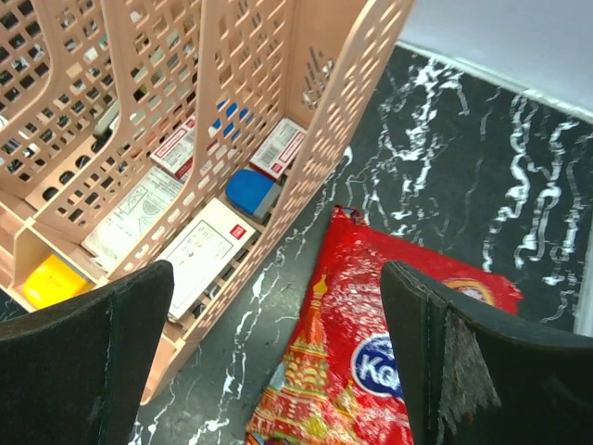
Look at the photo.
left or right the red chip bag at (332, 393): Right
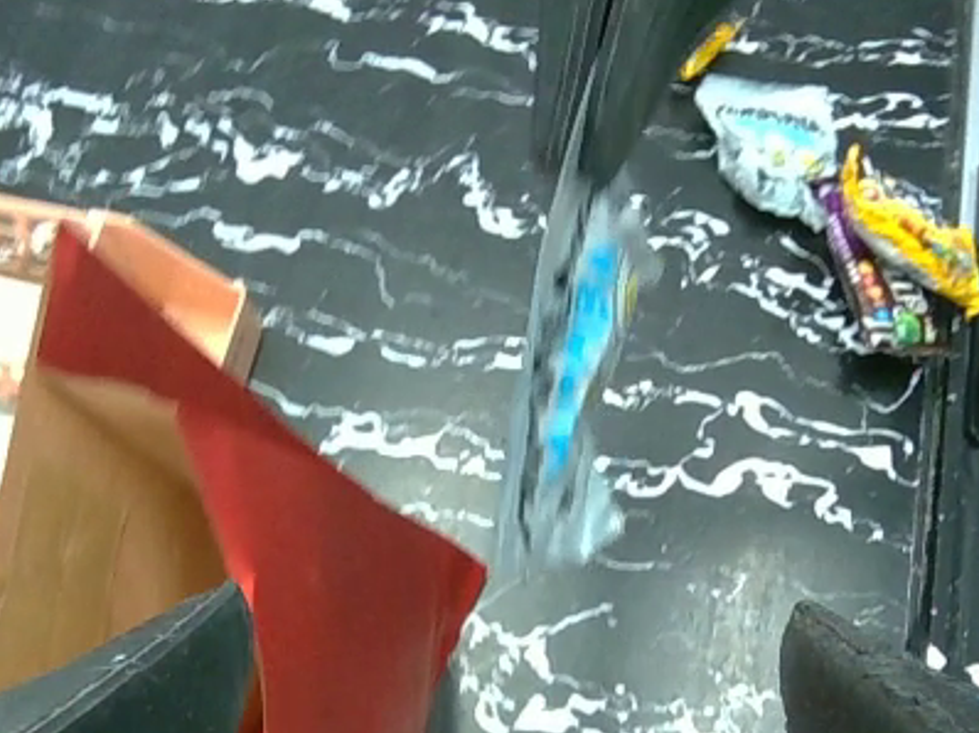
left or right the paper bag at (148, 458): Left
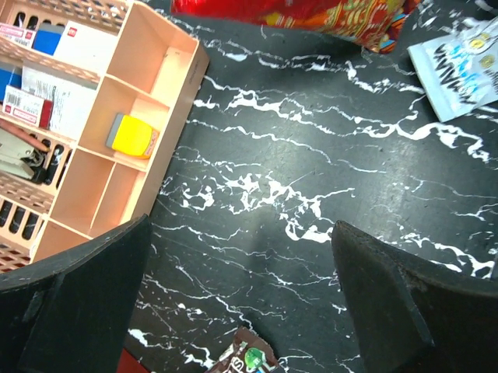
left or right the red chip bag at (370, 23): Right
